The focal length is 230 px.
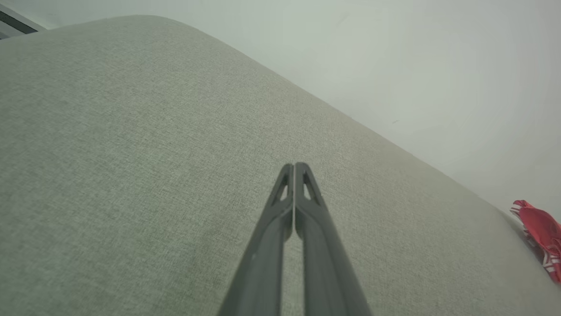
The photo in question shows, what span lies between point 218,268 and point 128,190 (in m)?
0.086

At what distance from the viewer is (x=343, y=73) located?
1.926 ft

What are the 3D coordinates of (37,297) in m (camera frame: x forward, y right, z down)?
(0.118, -0.129, 0.074)

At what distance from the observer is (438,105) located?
1.926 feet

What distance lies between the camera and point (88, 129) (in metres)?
0.189

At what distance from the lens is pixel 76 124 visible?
0.188m

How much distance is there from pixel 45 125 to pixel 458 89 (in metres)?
0.745

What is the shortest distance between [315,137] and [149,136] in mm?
195

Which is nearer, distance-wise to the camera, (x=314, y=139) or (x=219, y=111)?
(x=219, y=111)

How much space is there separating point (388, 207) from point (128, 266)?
26.6 cm

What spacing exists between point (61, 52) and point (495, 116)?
0.861 metres

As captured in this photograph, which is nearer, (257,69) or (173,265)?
(173,265)

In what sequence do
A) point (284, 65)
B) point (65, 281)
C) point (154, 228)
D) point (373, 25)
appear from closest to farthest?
point (65, 281), point (154, 228), point (373, 25), point (284, 65)

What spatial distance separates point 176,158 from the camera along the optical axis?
0.204 m

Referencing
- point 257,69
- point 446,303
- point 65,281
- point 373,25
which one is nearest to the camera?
point 65,281

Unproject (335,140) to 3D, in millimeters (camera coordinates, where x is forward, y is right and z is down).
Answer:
(336, 80, -25)

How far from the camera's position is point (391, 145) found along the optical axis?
0.447 m

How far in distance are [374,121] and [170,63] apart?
0.528 metres

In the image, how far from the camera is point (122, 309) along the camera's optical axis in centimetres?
13.0

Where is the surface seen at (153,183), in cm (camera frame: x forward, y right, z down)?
(18.2, -9.8, 2.0)

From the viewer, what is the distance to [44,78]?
0.682 ft

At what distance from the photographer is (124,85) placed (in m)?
0.240

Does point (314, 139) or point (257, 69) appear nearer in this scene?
point (314, 139)
